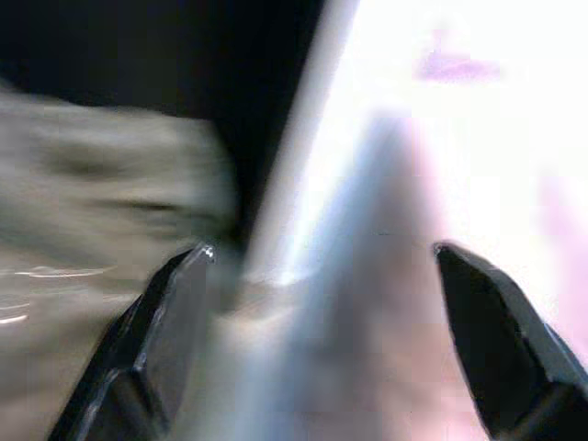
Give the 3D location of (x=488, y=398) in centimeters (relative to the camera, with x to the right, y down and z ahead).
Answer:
(4.3, 4.0, 8.3)

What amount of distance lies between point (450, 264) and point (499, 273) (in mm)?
17

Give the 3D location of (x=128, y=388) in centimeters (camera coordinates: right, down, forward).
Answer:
(-3.0, 3.0, 6.6)

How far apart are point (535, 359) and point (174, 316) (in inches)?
2.84

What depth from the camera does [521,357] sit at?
0.234ft

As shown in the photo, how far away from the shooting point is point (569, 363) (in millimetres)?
68

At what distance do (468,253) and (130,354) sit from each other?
0.09 metres

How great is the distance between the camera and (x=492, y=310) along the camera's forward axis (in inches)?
3.21

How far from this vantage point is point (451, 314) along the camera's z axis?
0.10 m

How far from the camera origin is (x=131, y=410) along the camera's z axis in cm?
6.9

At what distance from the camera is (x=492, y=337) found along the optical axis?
81 millimetres

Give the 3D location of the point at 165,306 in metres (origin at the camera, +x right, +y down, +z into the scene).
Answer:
(-0.027, 0.019, 0.078)

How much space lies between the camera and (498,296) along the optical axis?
0.264 ft

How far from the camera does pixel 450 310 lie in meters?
0.10

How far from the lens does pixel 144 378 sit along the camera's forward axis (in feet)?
0.22
